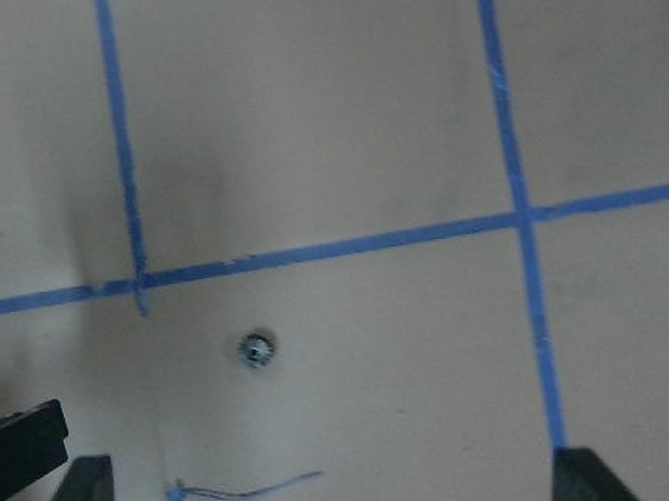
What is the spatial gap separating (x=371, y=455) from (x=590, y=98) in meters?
0.271

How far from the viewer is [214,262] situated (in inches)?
18.49

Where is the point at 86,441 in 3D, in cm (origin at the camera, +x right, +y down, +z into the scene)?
(-16.6, 12.7, 47.6)

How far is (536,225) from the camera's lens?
0.474 m

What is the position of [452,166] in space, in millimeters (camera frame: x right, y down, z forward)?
(76, -55, 470)

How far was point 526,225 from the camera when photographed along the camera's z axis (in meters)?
0.474

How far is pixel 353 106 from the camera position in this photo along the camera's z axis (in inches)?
18.28

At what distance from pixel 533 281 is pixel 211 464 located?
0.242m

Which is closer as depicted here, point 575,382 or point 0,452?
point 0,452

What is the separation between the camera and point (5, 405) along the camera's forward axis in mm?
473

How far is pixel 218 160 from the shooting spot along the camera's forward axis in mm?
465

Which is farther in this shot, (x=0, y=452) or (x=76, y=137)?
(x=76, y=137)

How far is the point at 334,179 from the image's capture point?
1.535 feet

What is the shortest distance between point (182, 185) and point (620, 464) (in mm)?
338

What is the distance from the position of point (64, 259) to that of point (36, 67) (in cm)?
12.9

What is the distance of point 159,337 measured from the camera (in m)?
0.472

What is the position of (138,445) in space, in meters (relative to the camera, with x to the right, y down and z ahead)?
(-0.130, 0.130, 0.478)

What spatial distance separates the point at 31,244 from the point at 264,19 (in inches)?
8.45

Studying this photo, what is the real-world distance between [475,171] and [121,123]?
0.766 feet

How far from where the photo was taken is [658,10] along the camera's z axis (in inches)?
18.32
